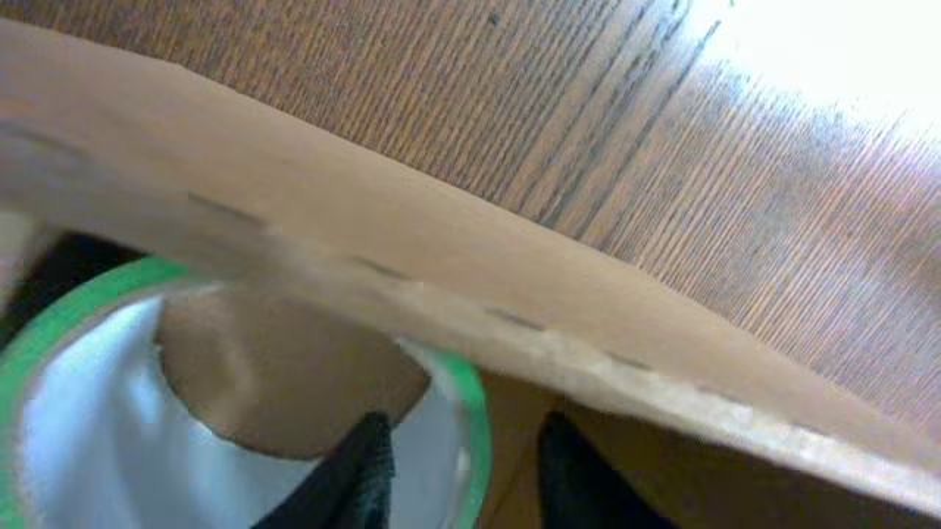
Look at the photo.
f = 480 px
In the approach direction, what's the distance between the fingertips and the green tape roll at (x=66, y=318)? 1.2 cm
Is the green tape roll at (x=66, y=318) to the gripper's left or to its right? left
